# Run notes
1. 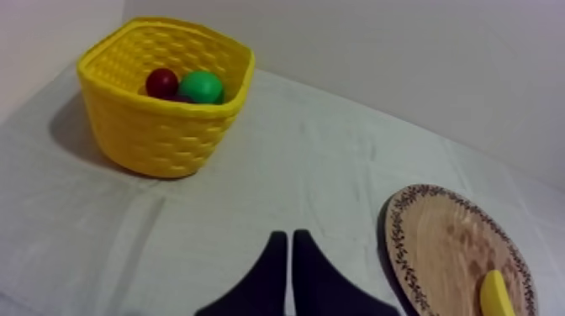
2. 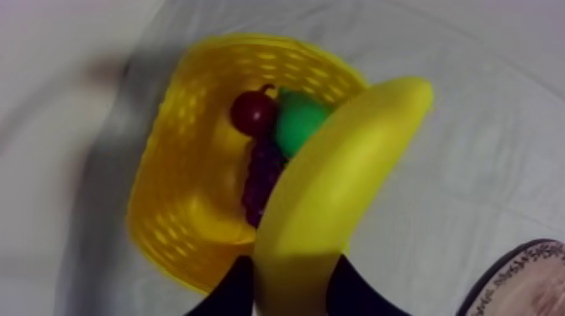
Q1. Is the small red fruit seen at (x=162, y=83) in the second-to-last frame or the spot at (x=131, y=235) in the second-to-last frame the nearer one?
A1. spot at (x=131, y=235) in the second-to-last frame

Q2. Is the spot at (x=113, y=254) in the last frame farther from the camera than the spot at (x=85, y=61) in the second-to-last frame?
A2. yes

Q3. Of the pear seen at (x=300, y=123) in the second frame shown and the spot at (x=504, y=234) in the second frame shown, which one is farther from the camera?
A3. spot at (x=504, y=234) in the second frame shown

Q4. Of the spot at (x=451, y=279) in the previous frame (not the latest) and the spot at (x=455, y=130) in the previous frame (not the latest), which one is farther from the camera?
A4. spot at (x=455, y=130) in the previous frame (not the latest)

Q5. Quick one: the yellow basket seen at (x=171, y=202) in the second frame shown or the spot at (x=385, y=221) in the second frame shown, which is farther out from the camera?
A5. spot at (x=385, y=221) in the second frame shown

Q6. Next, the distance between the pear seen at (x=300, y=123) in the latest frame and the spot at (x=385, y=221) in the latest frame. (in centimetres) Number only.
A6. 17.0

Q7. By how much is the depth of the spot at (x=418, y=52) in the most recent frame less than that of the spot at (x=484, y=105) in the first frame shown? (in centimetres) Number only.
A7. 26.7

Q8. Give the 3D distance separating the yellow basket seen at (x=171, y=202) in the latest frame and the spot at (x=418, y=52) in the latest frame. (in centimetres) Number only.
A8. 35.1

